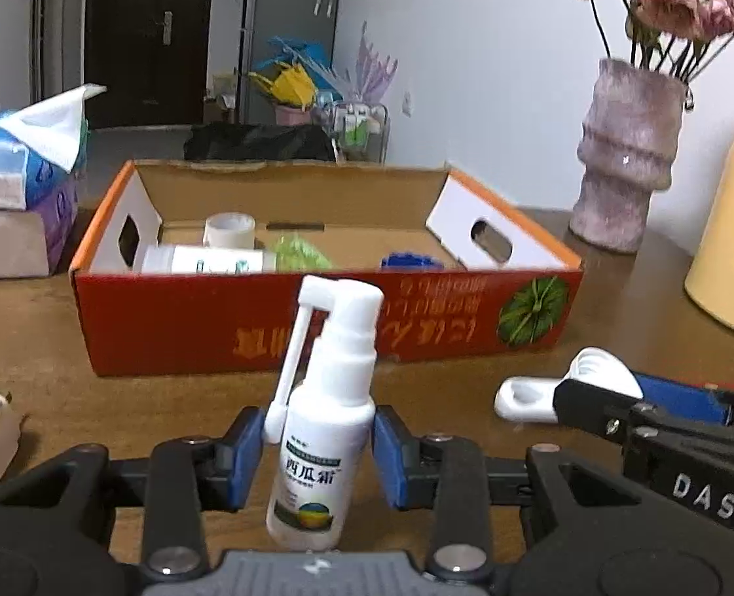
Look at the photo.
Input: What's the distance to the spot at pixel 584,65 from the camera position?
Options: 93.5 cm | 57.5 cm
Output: 93.5 cm
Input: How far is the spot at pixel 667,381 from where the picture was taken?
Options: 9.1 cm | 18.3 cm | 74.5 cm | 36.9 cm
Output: 18.3 cm
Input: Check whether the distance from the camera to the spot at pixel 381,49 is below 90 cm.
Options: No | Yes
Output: No
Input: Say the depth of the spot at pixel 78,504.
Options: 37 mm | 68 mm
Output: 68 mm
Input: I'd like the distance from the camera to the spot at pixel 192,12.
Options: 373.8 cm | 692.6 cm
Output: 373.8 cm
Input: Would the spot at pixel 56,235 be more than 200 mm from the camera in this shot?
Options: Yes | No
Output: Yes
